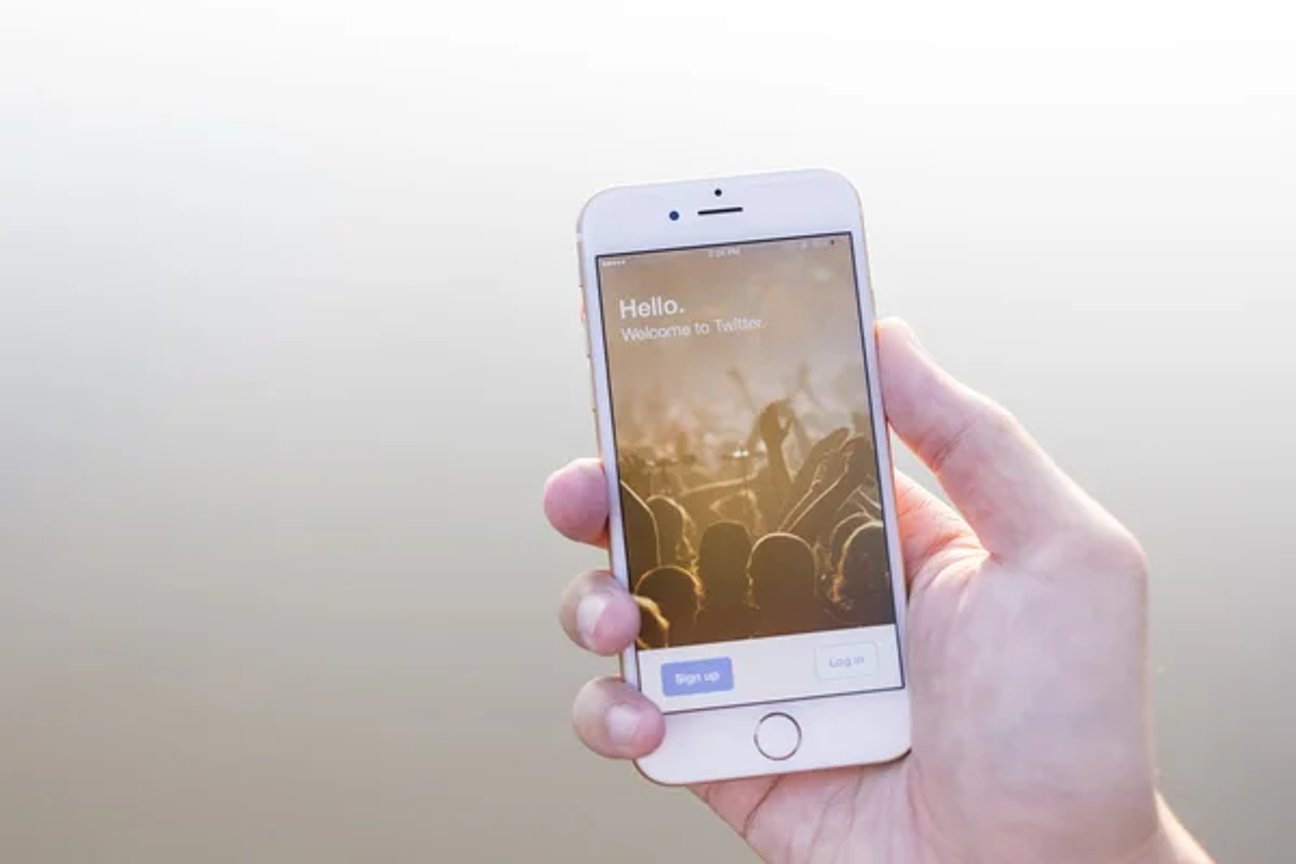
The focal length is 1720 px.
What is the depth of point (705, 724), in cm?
38.8
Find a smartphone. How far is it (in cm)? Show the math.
Pixel: (748, 474)
Endpoints: (709, 180), (787, 772)
Span in the image = sqrt((787 - 709)^2 + (772 - 180)^2) = 597 px
Real span ≈ 13.7 cm
Distance = focal length * real span / span in the image = 1720 * 13.7 / 597 = 39.5 cm
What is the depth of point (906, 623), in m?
0.39
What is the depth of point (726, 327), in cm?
39.8
